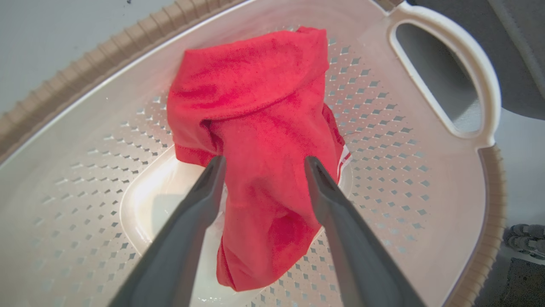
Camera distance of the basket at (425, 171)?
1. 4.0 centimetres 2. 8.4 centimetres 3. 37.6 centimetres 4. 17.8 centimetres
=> 4
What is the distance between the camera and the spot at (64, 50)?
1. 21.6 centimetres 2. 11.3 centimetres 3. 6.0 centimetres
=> 1
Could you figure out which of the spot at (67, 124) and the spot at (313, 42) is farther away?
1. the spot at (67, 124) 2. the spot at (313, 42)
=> 2
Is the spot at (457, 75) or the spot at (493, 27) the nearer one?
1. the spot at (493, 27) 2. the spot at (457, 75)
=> 1
